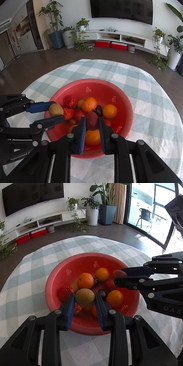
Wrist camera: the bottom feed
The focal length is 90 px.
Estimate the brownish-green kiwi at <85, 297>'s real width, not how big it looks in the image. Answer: Approximately 26mm.
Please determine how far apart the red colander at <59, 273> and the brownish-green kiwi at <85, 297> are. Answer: Approximately 111mm.
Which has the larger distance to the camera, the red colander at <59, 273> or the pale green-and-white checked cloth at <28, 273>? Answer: The pale green-and-white checked cloth.
